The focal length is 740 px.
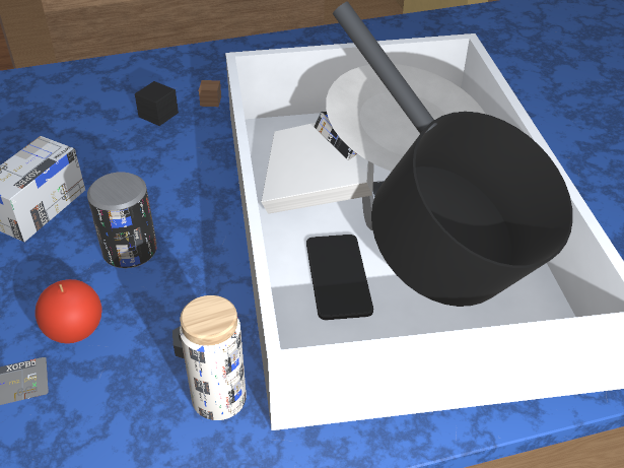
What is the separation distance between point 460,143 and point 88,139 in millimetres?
604

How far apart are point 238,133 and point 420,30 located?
61.0 cm

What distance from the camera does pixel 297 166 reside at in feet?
3.377

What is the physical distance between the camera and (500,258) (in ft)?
3.046

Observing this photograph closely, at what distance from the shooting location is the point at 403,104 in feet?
2.755

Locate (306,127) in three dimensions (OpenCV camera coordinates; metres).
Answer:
(-0.007, -0.155, 1.079)

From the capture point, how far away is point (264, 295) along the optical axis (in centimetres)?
77.9

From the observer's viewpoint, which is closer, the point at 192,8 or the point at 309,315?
the point at 309,315

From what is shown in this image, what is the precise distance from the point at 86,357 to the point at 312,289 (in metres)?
0.288

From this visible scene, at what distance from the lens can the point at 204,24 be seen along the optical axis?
2.232 m

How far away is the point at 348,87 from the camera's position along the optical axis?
1.057m

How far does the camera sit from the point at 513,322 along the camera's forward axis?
2.986 feet

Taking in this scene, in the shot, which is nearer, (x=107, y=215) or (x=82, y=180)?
(x=107, y=215)

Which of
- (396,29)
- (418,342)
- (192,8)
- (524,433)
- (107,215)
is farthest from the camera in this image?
(192,8)

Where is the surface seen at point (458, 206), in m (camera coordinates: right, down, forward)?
(0.184, -0.035, 0.944)

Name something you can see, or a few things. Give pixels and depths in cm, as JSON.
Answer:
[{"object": "box", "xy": [312, 172], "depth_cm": 101.2}, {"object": "pot", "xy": [465, 194], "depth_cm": 95.7}, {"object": "can", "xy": [123, 219], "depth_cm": 91.0}, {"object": "jar", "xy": [213, 356], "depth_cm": 72.4}]

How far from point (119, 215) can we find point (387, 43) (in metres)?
0.525

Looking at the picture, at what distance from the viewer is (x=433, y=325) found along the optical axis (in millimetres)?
905
